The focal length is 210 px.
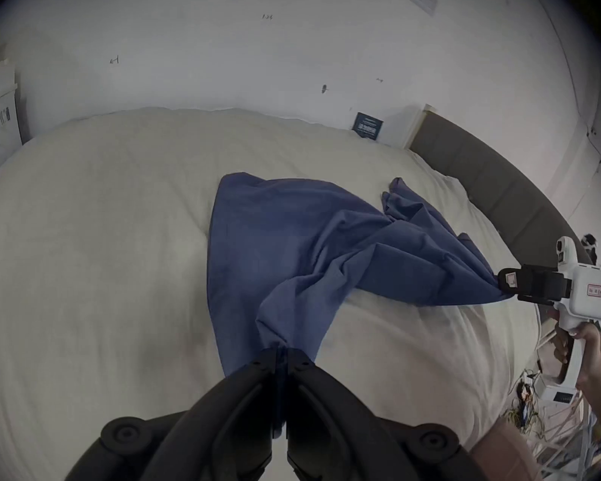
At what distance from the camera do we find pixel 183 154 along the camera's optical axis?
38.5 centimetres

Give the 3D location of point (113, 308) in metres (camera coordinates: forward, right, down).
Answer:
(0.152, -0.188, 0.065)

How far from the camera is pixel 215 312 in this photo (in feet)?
0.60

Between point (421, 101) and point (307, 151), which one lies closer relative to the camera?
point (307, 151)

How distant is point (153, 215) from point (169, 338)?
0.577 feet

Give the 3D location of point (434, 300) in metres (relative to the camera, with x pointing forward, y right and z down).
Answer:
(0.264, 0.195, 0.082)

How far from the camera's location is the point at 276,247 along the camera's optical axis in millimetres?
246

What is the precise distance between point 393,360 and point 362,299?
3.43 inches

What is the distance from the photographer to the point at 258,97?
83.5cm

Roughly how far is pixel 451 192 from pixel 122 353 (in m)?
1.02

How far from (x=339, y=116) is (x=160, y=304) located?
3.753 feet

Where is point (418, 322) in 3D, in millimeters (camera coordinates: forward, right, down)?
(257, 168, 110)

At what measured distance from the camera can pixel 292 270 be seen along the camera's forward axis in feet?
0.75

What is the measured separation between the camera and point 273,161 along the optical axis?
1.489 feet

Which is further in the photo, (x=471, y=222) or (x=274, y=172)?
(x=471, y=222)

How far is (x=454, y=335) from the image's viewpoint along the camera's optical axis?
25.5cm

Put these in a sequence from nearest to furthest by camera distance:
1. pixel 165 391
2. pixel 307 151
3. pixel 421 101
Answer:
pixel 165 391 < pixel 307 151 < pixel 421 101

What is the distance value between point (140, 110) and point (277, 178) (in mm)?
764

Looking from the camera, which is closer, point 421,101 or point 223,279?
point 223,279

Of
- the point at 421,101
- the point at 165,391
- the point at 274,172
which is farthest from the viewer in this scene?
the point at 421,101

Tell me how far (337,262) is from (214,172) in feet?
0.90

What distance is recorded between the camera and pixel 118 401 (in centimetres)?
10.0

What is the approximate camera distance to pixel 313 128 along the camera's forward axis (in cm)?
81.9
